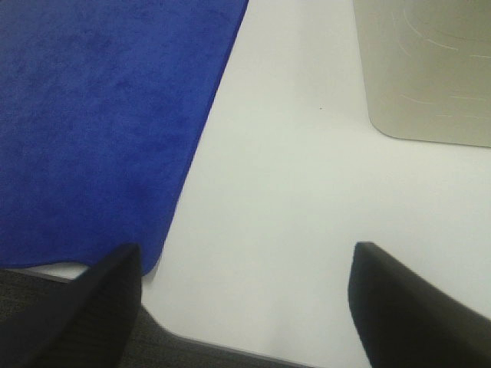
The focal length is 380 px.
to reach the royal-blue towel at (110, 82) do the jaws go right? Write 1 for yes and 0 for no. 0
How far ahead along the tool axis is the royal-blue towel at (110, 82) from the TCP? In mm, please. Estimated 341 millimetres.
